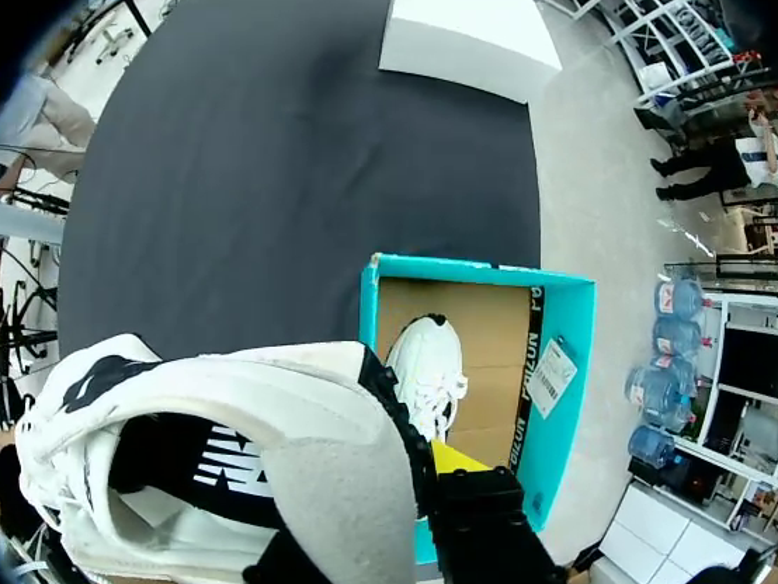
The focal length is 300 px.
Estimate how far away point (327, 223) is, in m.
0.39
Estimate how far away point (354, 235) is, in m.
0.41
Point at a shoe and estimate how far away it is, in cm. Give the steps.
Position in the image: (424, 355)
Edge pixels: (413, 321), (447, 429)
Span in pixels = √((447 − 413)² + (429 − 321)²) = 113 px
Actual span ≈ 15.0 cm
Distance = focal length × actual span / span in pixels = 300 × 15.0 / 113 = 39.8 cm
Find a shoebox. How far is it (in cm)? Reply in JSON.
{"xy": [521, 320], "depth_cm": 47.1}
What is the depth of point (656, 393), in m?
1.38
